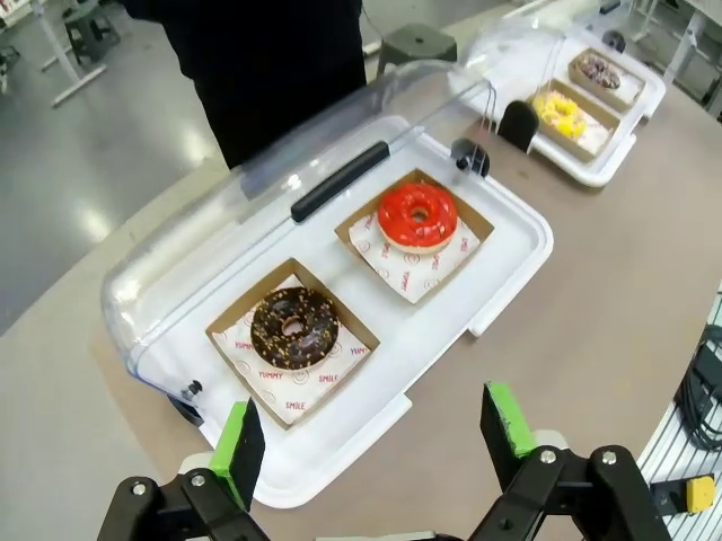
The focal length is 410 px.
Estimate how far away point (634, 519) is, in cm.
6.3
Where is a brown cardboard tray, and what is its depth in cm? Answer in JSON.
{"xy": [291, 267], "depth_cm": 45.5}
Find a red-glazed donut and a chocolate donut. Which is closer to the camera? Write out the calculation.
Red-glazed donut: pixel (417, 213), depth ≈ 50.0 cm
Chocolate donut: pixel (297, 349), depth ≈ 40.4 cm
Depths: 40.4 < 50.0
Closer: chocolate donut
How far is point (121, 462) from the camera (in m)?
1.120
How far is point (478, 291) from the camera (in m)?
0.459
